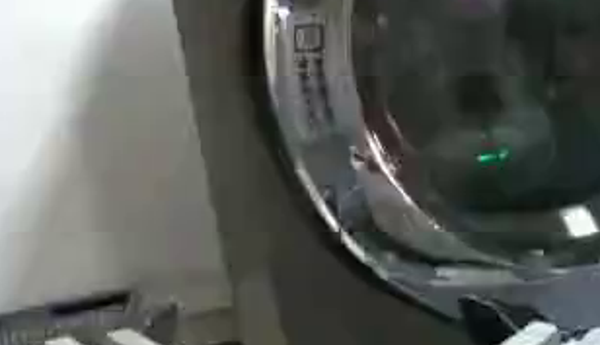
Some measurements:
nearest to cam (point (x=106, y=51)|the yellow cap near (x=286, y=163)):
Not in the image.
measured depth of point (x=367, y=240):
21.3 inches.
estimated depth of the door near (x=567, y=12):
22.4 inches.
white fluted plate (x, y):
Not found.
